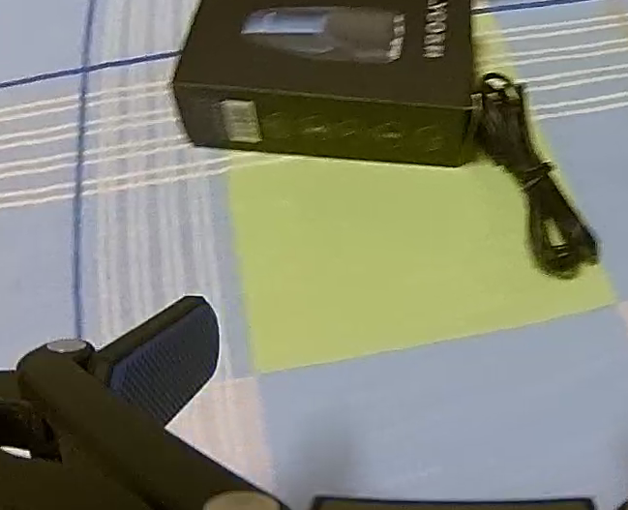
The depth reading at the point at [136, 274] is 29.8 cm.
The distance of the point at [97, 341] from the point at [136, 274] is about 3.3 cm.
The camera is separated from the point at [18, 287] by 29.8 cm.
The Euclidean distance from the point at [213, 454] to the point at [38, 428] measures 17.4 cm.
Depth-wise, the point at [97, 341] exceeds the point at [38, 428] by 19.0 cm.
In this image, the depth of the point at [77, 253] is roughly 30.5 cm.
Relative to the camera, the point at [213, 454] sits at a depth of 26.1 cm.
